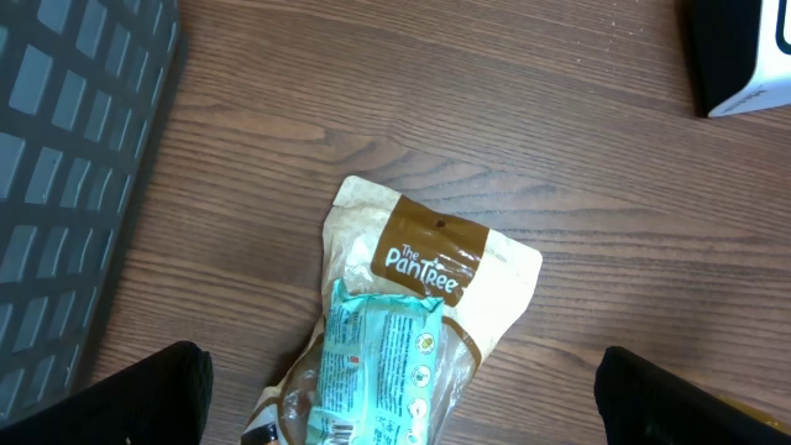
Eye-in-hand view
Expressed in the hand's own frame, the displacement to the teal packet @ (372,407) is fifteen millimetres left, one hundred thirty-seven millimetres down and one hundred millimetres forward.
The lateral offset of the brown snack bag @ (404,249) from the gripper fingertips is five millimetres right.
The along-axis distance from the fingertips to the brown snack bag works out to one hundred sixty-six millimetres.
